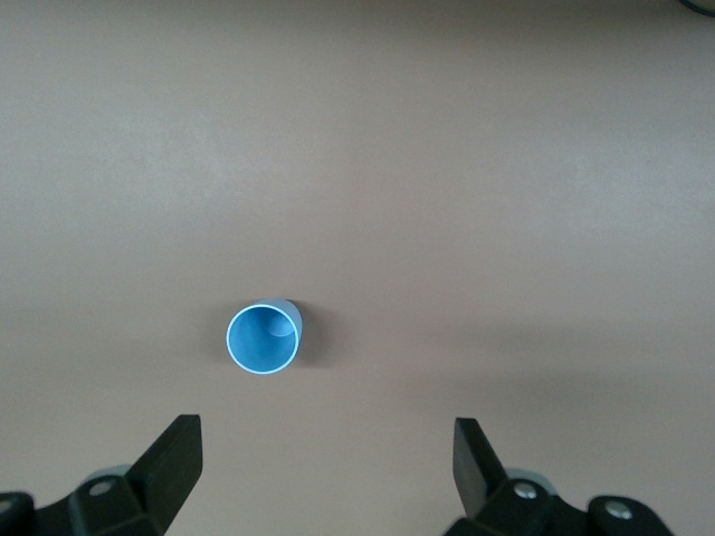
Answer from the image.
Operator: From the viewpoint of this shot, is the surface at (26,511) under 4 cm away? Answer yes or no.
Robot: No
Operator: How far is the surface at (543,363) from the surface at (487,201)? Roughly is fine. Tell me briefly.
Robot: The surface at (543,363) and the surface at (487,201) sit about 23 cm from each other.
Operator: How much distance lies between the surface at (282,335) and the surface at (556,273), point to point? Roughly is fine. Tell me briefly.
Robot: The estimated distance from the surface at (556,273) to the surface at (282,335) is 37 cm.
